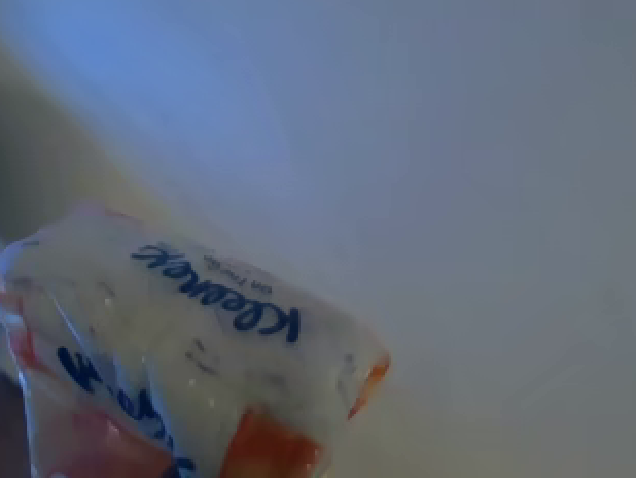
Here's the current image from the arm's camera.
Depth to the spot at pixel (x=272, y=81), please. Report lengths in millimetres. approximately 176 millimetres
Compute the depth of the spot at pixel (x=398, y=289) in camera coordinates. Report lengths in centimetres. approximately 20.7 centimetres
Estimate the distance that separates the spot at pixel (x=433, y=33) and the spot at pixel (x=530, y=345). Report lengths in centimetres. approximately 10.0 centimetres
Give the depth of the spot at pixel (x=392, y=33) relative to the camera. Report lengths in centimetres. approximately 16.5 centimetres
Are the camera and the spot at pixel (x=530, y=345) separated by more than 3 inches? yes
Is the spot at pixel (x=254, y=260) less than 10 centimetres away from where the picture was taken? no
